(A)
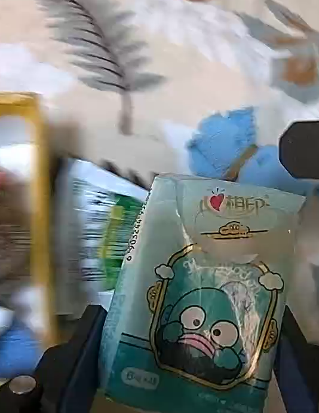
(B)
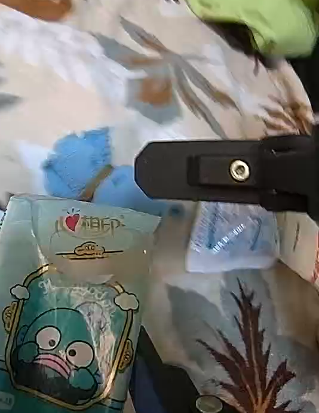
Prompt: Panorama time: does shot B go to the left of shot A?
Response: no

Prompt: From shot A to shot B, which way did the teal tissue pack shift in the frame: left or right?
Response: left

